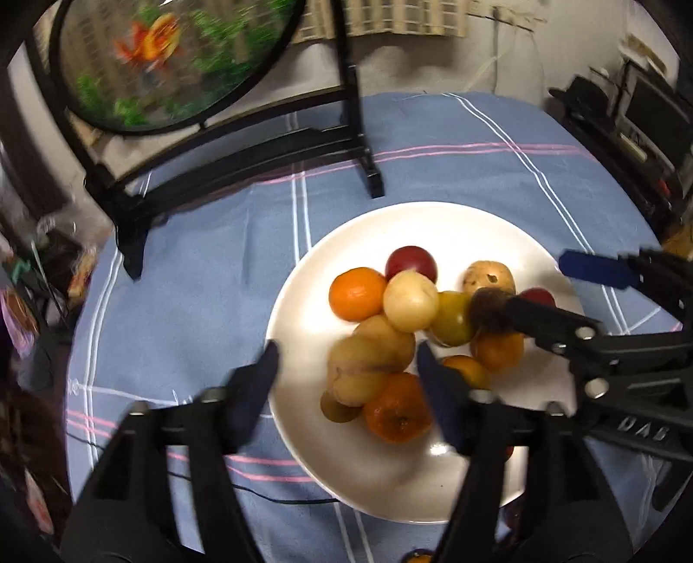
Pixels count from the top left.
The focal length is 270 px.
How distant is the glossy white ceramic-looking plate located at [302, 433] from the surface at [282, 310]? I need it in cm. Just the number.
9.1
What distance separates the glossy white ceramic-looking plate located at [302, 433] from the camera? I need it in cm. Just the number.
15.2
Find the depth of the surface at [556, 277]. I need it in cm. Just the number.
17.6
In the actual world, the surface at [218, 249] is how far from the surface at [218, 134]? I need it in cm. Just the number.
13.3
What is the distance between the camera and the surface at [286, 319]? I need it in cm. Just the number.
19.3
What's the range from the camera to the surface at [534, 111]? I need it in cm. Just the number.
36.3
